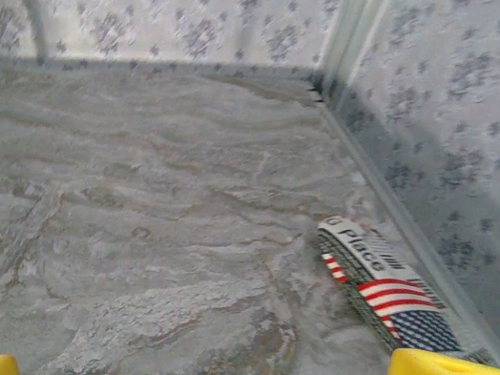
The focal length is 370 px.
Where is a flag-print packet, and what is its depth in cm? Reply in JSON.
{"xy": [381, 286], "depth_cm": 25.0}
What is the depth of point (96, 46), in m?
0.467
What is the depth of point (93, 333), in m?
0.241
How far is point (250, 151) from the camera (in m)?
0.391
